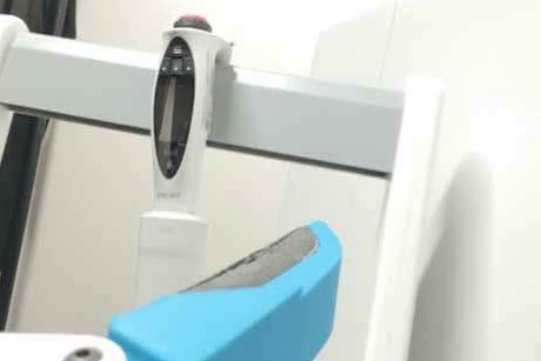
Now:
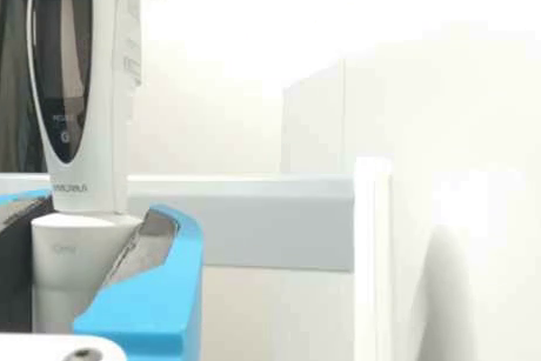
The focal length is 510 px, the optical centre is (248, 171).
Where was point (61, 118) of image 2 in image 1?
moved
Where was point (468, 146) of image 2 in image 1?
[518, 78]
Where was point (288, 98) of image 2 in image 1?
[324, 39]
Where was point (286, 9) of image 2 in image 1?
out of view
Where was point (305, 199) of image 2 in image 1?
[356, 104]
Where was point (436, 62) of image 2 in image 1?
[499, 1]
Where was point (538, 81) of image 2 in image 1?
out of view
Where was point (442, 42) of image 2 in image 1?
out of view
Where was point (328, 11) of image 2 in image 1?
out of view
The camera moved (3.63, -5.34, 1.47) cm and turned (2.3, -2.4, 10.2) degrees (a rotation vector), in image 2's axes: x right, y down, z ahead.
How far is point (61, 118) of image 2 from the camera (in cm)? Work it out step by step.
In image 1: it moved, so can't triangulate
Depth by eye ≈ 12.1 cm
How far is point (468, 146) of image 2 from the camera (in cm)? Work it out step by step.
In image 1: (518, 78)
Lens distortion: small
With the camera's turn undone = (518, 78) rotated by (-2.3, 2.4, -10.2) degrees = (524, 48)
Parallax in y = 48 - 146 = -98 px
Pixels from centre = 48 - 171 = -123 px
Depth = (focal length · move down - pixels from centre · move ahead) / parallax = (510 · (-5.34) - (-123) · 1.47) / (-98) = (-2723.4 - (-180.81)) / (-98) = -2542.59 / (-98) = 25.9 cm
